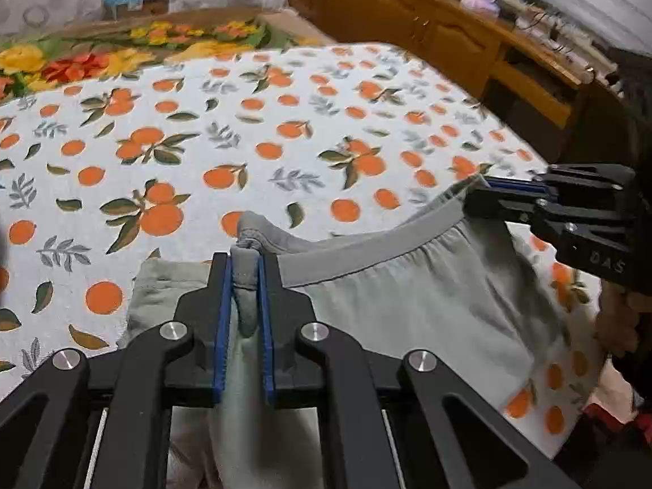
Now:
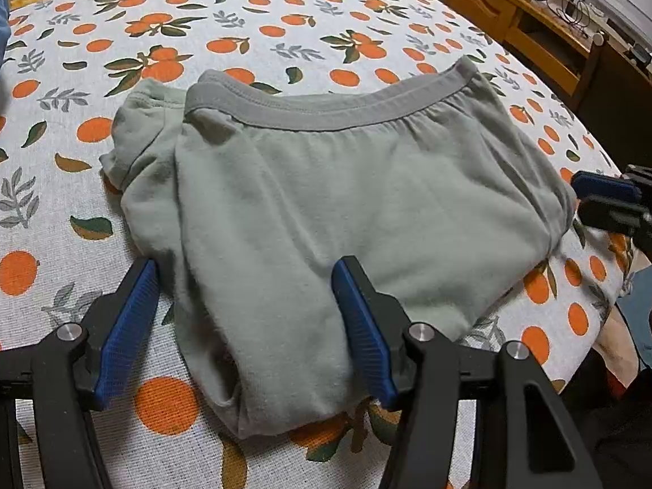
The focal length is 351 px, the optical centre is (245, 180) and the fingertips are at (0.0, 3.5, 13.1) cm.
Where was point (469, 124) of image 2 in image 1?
[469, 253]
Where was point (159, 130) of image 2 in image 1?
[171, 319]
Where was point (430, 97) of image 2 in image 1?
[432, 230]
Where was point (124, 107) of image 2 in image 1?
[133, 295]
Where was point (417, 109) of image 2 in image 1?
[422, 243]
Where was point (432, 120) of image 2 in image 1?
[439, 249]
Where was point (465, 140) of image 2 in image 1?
[465, 271]
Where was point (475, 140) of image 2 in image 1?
[474, 270]
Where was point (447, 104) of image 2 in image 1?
[449, 234]
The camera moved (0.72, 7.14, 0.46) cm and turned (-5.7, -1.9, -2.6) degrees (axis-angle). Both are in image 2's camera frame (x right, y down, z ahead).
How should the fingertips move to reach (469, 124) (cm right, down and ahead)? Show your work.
Same point in image 1: (469, 253)
Lens distortion: too large to triangulate
Depth ≈ 16.3 cm
Right of the camera ≈ 12.4 cm
Down from the camera ≈ -3.1 cm
Offset = (right, down, depth) − fingertips = (12.4, -3.1, 16.3) − (0.0, 3.5, 13.1) = (12.4, -6.6, 3.2) cm
Between the fingers? no
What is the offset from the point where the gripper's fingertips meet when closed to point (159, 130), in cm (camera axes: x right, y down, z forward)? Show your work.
Same point in image 1: (171, 319)
Lens distortion: too large to triangulate
Depth ≈ 14.1 cm
Right of the camera = (x − centre x) × depth / focal length = (159 − 245) × 14.1 / 351 = -3.5 cm
Down from the camera = (y − centre y) × depth / focal length = (130 − 180) × 14.1 / 351 = -2.0 cm
Offset = (right, down, depth) − fingertips = (-3.5, -2.0, 14.1) − (0.0, 3.5, 13.1) = (-3.5, -5.5, 1.0) cm
Between the fingers? no
